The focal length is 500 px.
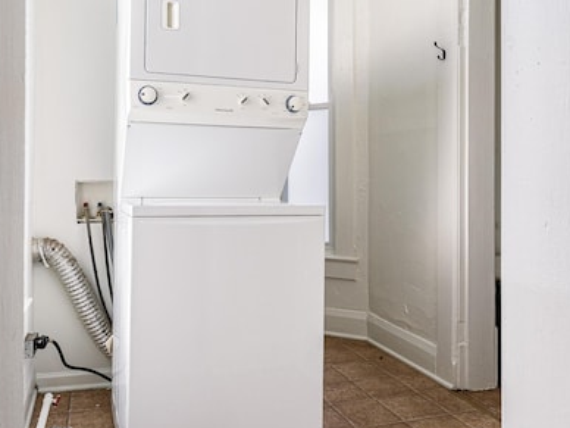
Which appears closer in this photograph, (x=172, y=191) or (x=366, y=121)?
(x=172, y=191)

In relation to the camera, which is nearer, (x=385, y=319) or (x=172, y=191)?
(x=172, y=191)

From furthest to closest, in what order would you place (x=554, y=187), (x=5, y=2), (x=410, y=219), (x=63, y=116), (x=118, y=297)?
(x=410, y=219) → (x=63, y=116) → (x=118, y=297) → (x=554, y=187) → (x=5, y=2)

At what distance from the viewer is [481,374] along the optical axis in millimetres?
2473

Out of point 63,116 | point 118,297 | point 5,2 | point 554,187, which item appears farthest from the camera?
point 63,116

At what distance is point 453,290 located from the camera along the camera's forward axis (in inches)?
97.7

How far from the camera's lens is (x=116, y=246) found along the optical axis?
1.94 meters

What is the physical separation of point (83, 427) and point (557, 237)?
1900mm

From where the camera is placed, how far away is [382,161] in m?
3.07

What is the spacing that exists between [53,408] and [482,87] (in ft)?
7.84

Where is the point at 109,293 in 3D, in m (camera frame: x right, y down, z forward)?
(-0.84, 0.38, 2.34)

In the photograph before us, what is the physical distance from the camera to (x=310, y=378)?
1750 mm

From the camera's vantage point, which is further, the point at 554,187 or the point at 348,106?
the point at 348,106

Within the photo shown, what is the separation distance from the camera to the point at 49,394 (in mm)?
2181

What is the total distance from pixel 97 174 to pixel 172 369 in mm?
1159

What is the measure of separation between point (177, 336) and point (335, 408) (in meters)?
1.00

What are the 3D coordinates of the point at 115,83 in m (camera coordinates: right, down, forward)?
(-0.82, -0.63, 2.32)

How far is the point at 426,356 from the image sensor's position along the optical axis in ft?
8.80

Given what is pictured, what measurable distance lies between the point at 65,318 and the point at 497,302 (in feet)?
7.35

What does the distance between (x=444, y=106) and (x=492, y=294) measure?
920mm

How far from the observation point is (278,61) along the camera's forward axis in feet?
5.93

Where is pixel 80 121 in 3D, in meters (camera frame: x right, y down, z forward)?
(-0.98, -0.44, 2.29)

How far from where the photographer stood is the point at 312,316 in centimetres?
175
